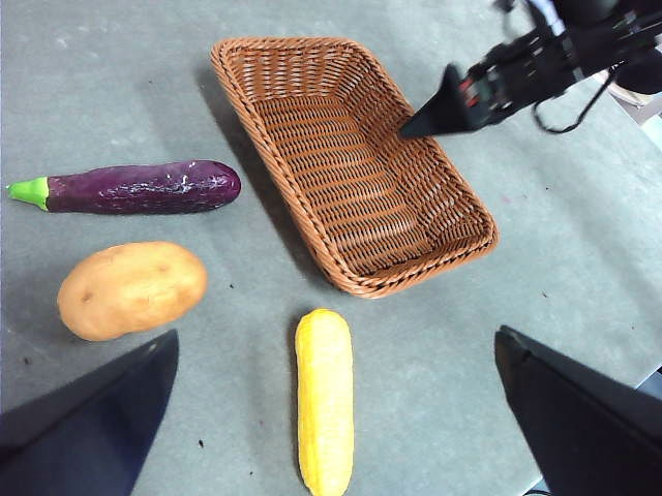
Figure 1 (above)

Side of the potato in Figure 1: left.
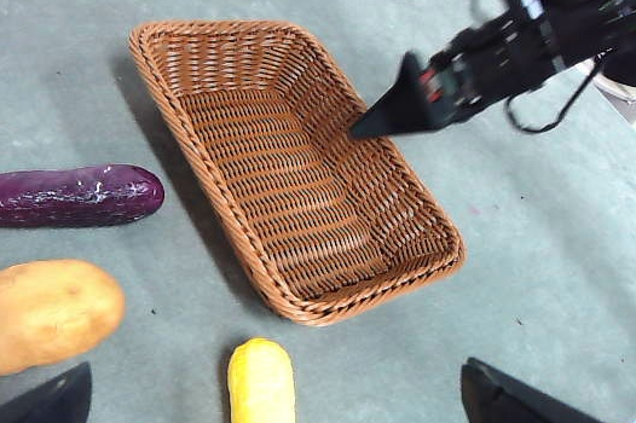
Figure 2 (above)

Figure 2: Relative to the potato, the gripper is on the right.
